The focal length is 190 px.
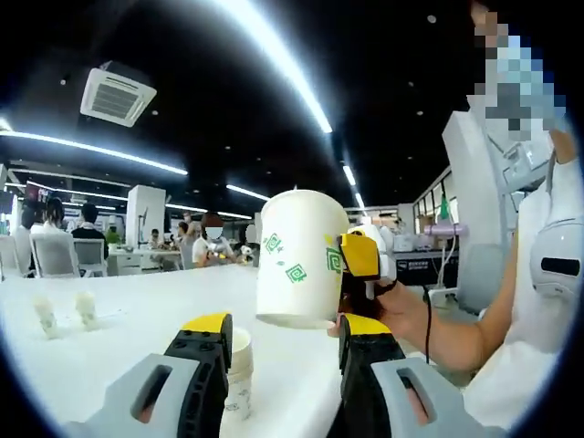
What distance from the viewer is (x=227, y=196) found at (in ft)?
18.277

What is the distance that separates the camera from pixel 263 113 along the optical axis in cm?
244.5

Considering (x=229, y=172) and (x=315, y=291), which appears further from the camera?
(x=229, y=172)

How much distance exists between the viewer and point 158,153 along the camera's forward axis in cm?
314.6

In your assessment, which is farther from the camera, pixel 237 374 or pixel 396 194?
pixel 396 194

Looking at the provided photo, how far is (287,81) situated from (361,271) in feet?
8.034

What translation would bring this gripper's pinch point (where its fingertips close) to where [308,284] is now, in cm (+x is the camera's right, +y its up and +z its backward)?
(1.5, 1.2, -0.3)

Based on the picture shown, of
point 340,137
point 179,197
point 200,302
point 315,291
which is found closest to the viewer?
point 315,291

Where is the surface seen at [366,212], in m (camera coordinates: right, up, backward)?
(2.326, 0.494, -5.624)

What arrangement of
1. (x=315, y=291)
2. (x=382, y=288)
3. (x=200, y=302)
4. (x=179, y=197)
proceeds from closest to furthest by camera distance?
(x=315, y=291), (x=382, y=288), (x=200, y=302), (x=179, y=197)

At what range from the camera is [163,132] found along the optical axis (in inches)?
99.62

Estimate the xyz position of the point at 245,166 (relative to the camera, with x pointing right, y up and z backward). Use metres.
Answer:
(-1.029, 1.387, -4.117)

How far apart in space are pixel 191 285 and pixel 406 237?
8.926ft

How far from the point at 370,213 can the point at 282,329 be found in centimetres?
576.8

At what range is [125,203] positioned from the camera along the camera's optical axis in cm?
447.4

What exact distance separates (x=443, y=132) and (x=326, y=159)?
2405 mm

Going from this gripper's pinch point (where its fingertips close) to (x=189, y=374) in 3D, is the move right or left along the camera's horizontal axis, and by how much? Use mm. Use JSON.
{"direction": "left", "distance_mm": 35}

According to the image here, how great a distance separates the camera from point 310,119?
2.566 meters

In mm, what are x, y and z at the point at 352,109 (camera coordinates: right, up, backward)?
(870, 1673, -2241)

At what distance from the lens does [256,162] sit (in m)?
3.979

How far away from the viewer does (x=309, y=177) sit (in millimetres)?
4706

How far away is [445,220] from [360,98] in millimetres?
1941

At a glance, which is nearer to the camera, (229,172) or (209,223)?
(209,223)

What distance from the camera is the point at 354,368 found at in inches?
2.46

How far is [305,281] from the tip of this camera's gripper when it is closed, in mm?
19

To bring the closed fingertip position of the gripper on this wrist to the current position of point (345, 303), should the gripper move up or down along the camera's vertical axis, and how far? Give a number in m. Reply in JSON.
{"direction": "down", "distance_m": 0.046}

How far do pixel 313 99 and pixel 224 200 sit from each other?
4.337 m
